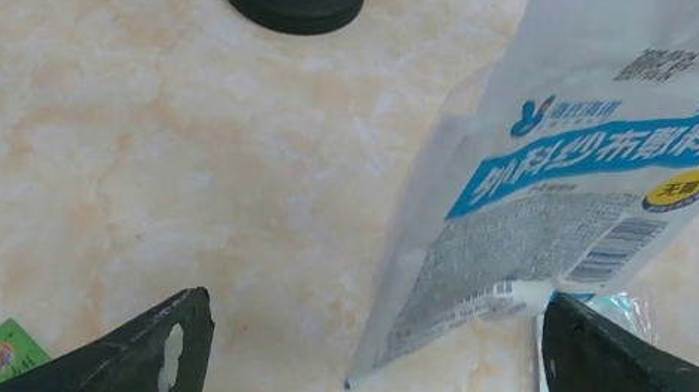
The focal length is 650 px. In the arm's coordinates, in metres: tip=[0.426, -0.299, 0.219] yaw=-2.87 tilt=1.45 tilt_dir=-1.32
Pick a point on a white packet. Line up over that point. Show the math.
White packet: pixel (576, 161)
Where the gripper would land: (370, 310)
Offset right in the picture ≈ 0.036 m
Offset up in the picture ≈ 0.018 m
Picture right, in the arm's axes = (cos(yaw), sin(yaw)) = (cos(-2.87), sin(-2.87)) = (-0.963, -0.268)
Picture up, in the arm's axes = (-sin(yaw), cos(yaw)) = (0.268, -0.963)
Move = offset right * picture right + offset up * picture up = 0.036 * (-0.963, -0.268) + 0.018 * (0.268, -0.963) = (-0.030, -0.027) m
New position = tip + move = (0.426, -0.299) + (-0.030, -0.027) = (0.396, -0.326) m
Length of the move = sqrt((-0.030)^2 + (-0.027)^2) = 0.040 m
Already lined up (within 0.02 m)? 0.040 >= 0.02, so no
